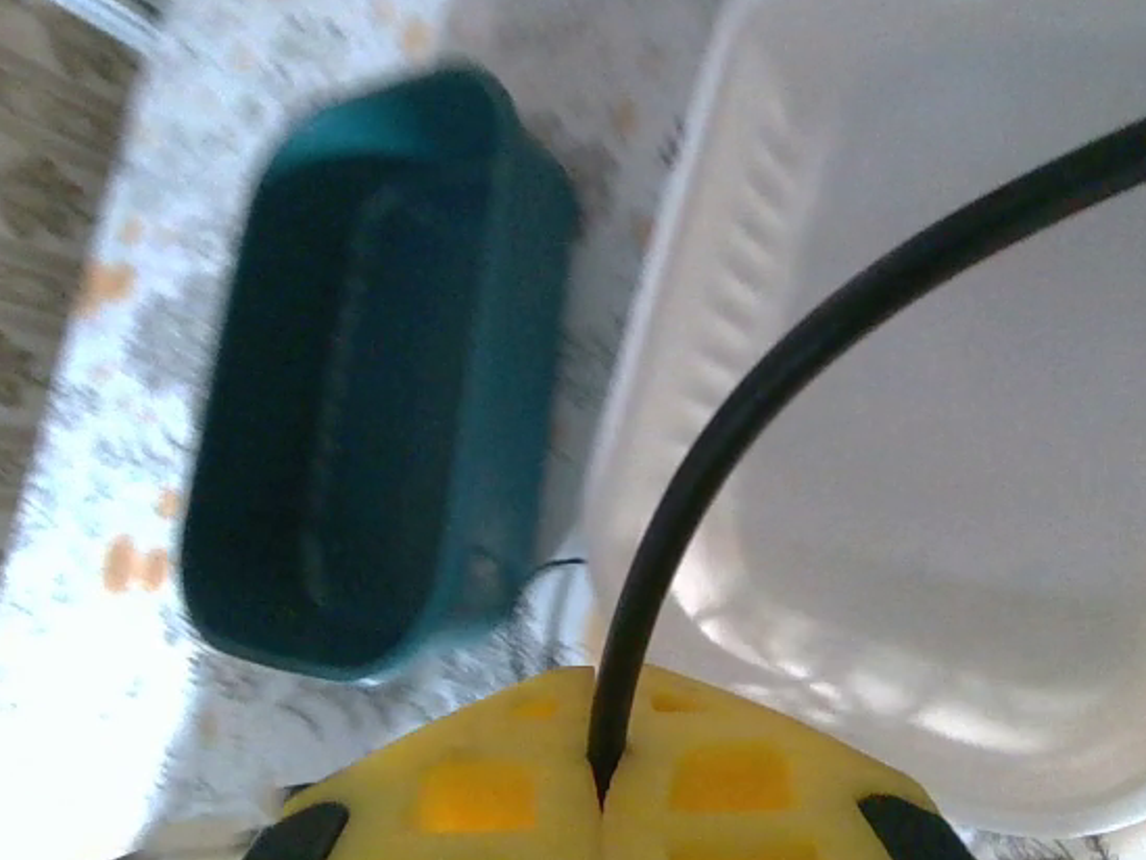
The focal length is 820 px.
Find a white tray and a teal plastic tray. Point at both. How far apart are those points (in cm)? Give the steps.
White tray: at (975, 564), depth ≈ 24.4 cm
Teal plastic tray: at (364, 514), depth ≈ 38.4 cm
Gap across the image ≈ 22.3 cm
Depth gap = 38.4 - 24.4 = 14.0 cm
Distance = √(gap across the image² + depth gap²) = √(22.3² + 14.0²) = 26.3 cm
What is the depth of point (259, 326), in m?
0.384
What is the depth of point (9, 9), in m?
0.616
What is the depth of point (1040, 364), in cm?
24.6
